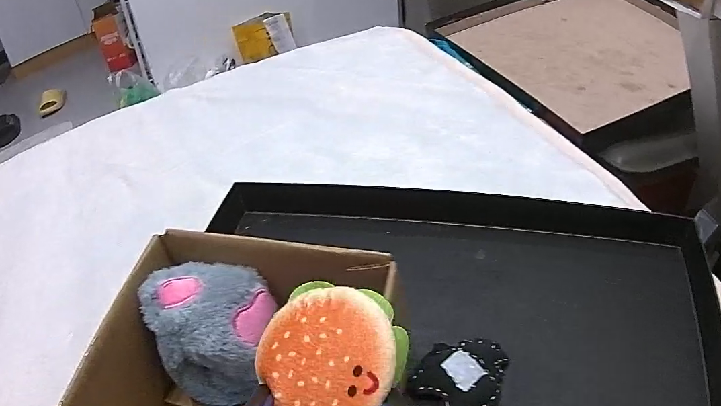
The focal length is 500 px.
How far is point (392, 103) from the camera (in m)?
0.570
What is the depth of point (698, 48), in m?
0.327
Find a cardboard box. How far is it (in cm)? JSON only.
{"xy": [93, 366], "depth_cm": 25.1}
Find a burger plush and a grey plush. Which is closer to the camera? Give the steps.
Burger plush: pixel (328, 376), depth: about 13.2 cm
Grey plush: pixel (207, 339), depth: about 26.7 cm
Comparison: 13.2 < 26.7
Closer to the camera: burger plush
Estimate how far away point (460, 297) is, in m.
0.368
